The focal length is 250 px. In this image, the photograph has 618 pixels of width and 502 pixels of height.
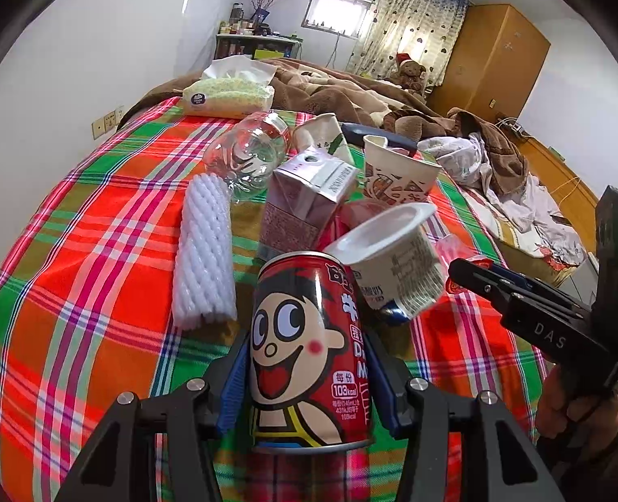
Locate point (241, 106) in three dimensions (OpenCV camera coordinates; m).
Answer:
(-0.100, -0.219, 0.320)

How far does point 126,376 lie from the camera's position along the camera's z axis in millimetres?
94

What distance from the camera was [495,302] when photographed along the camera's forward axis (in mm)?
120

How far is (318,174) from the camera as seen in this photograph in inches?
5.06

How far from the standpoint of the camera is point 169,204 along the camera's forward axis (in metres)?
0.18

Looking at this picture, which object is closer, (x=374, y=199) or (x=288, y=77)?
(x=374, y=199)

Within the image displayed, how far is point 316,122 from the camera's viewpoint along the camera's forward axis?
9.03 inches

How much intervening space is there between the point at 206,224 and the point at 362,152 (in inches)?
11.37

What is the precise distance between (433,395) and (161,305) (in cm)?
14.6

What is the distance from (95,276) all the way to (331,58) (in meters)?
2.71

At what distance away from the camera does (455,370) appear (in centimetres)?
14.5

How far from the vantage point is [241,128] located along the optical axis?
19.5cm

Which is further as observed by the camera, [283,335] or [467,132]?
[467,132]

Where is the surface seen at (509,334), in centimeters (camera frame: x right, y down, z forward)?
(20.7, 8.0, 18.5)

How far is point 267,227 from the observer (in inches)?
5.66

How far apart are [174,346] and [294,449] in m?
0.09

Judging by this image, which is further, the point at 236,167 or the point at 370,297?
the point at 236,167

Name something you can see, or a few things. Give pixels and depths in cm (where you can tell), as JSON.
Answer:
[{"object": "red milk can", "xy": [307, 352], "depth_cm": 8.6}, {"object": "drink carton", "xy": [303, 198], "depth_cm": 12.4}, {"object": "clear plastic bottle", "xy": [251, 149]}, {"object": "white yogurt cup", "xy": [393, 262], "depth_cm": 13.1}]
